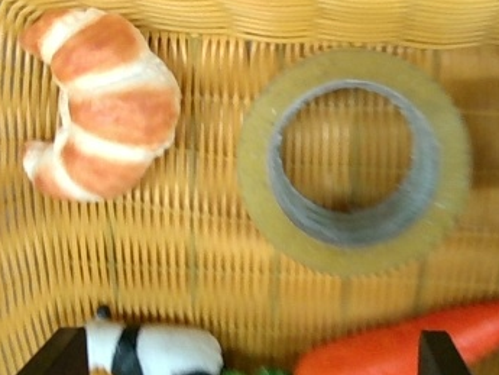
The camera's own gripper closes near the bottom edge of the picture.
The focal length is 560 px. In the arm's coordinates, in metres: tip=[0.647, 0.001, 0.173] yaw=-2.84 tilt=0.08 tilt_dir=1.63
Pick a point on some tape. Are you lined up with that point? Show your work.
Tape: at (355, 162)
Going straight down, the gripper lands at: (271, 240)
Gap right in the image ≈ 0.046 m
Gap up in the image ≈ 0.029 m
Image right, in the arm's axes = (cos(yaw), sin(yaw)) = (cos(-2.84), sin(-2.84)) = (-0.955, -0.297)
Image up, in the arm's axes = (-sin(yaw), cos(yaw)) = (0.297, -0.955)
Move = gap right × image right + gap up × image up = 0.046 × (-0.955, -0.297) + 0.029 × (0.297, -0.955) = (-0.035, -0.041) m
Target = tip + move = (0.647, 0.001) + (-0.035, -0.041) = (0.612, -0.040) m
Distance to move = √((-0.035)² + (-0.041)²) = 0.054 m
Lined up (within 0.02 m)? 0.054 ≥ 0.02, so no
